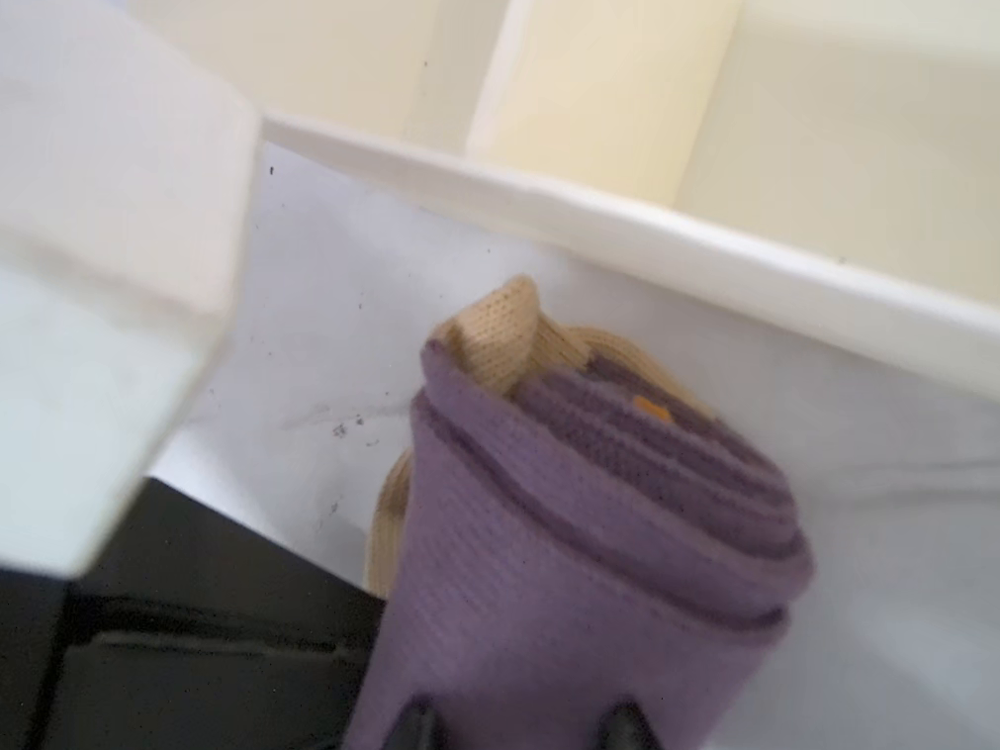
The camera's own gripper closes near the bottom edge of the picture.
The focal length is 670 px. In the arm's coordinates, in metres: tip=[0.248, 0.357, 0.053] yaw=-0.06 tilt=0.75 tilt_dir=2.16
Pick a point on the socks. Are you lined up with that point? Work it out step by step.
Socks: at (576, 537)
Going straight down, the gripper lands at: (509, 742)
Error right in the picture ~ 0.013 m
Error up in the picture ~ 0.029 m
Picture right, in the arm's axes = (cos(yaw), sin(yaw)) = (cos(-0.06), sin(-0.06)) = (0.998, -0.060)
Picture up, in the arm's axes = (-sin(yaw), cos(yaw)) = (0.060, 0.998)
Move = error right * picture right + error up * picture up = 0.013 * (0.998, -0.060) + 0.029 * (0.060, 0.998) = (0.015, 0.028) m
Target = tip + move = (0.248, 0.357) + (0.015, 0.028) = (0.263, 0.385) m
Length of the move = sqrt(0.015**2 + 0.028**2) = 0.032 m
Lined up (within 0.02 m)? 0.032 >= 0.02, so no
